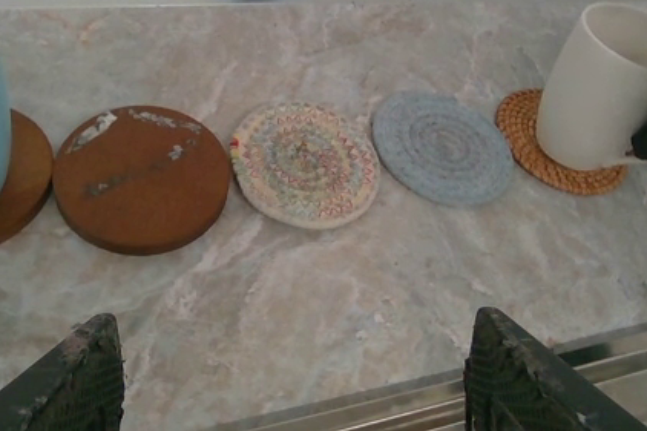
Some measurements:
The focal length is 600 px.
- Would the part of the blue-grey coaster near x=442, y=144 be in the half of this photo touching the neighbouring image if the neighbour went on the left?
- no
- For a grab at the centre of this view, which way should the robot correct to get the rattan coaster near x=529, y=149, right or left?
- right
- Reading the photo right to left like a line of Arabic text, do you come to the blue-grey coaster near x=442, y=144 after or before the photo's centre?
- before
